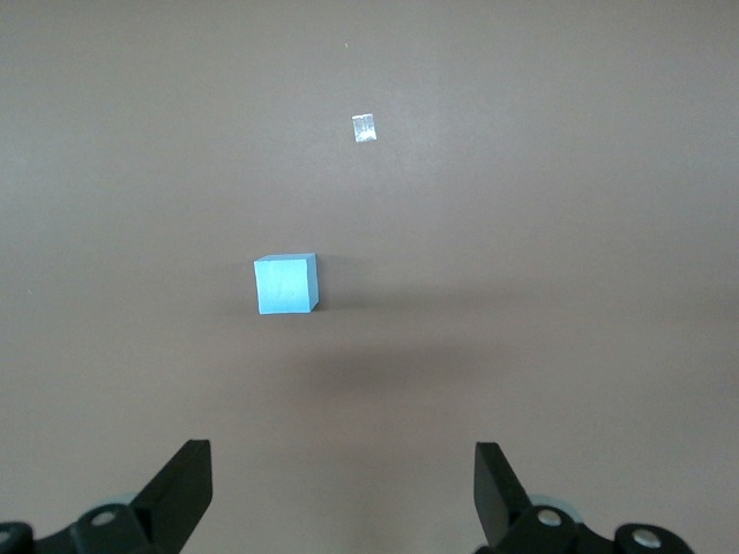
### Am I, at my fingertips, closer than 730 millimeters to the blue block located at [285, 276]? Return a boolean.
True

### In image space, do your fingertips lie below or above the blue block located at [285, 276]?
Below

